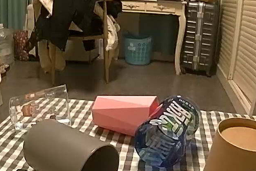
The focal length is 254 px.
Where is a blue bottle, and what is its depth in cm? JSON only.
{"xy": [168, 132], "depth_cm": 29.8}
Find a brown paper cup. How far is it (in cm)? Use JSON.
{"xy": [238, 167], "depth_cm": 22.9}
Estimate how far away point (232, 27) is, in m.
2.008
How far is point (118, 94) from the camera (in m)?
1.911
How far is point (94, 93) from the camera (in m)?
1.902
